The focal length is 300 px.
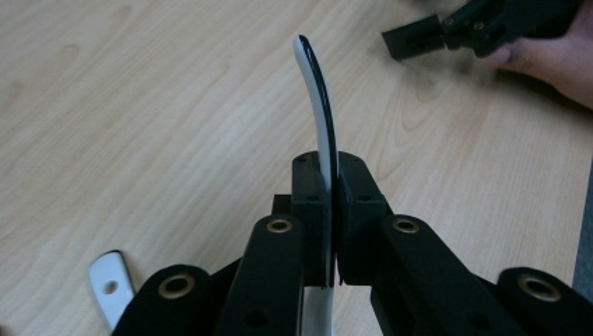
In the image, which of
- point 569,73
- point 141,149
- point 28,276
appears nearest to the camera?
point 28,276

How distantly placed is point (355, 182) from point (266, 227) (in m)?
0.031

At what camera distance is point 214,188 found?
0.578ft

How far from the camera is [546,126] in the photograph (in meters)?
0.226

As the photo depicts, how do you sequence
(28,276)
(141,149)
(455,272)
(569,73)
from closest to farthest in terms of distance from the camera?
(455,272) → (28,276) → (141,149) → (569,73)

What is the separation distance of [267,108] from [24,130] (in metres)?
0.145

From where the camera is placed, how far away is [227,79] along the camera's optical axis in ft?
0.689

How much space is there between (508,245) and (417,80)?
128 millimetres

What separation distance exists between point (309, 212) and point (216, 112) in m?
0.138

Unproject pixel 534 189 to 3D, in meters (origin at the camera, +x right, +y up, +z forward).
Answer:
(0.159, -0.014, 0.201)

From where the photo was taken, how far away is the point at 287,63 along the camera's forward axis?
0.222 m

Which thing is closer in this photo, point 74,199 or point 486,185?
point 74,199

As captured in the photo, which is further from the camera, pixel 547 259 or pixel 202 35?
pixel 202 35

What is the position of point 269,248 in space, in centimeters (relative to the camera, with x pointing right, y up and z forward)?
(-0.6, -1.7, 6.6)

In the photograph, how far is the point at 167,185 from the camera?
173mm

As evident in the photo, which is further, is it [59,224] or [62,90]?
[62,90]

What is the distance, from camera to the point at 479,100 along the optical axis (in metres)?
0.229

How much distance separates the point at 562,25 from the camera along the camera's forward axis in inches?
7.87

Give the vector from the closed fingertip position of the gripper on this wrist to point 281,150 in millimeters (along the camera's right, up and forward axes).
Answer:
(-19, 19, 78)

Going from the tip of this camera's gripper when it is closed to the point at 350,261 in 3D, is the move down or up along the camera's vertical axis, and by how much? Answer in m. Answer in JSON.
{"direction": "down", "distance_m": 0.018}

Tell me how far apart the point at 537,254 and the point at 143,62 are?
0.282 meters

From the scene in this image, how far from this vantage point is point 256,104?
20.4cm

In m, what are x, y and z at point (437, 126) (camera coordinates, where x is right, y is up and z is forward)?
(0.099, 0.029, 0.214)

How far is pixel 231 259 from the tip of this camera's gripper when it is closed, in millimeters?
77

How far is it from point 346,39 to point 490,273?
19.0 centimetres

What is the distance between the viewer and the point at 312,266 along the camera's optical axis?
8.3 cm

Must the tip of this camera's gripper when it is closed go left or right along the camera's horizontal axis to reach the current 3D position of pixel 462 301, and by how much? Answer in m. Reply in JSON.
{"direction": "right", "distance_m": 0.019}
